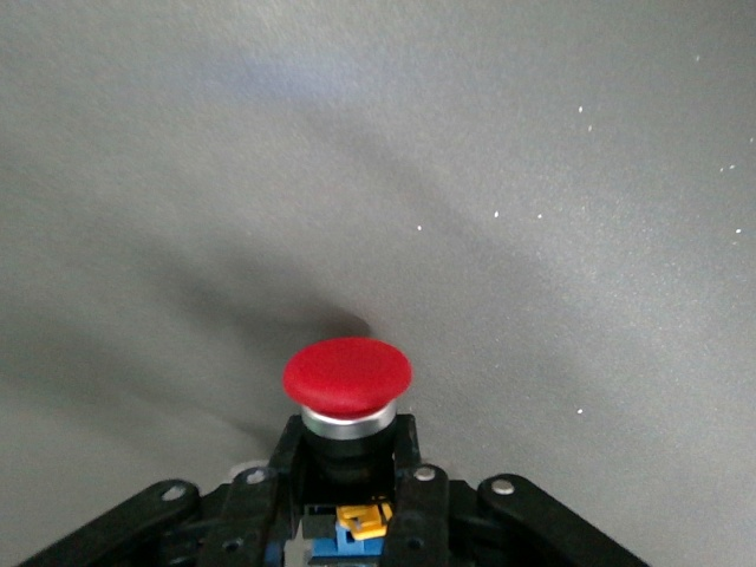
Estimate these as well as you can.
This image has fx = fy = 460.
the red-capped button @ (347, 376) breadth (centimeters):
3.7
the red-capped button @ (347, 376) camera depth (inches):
5.1
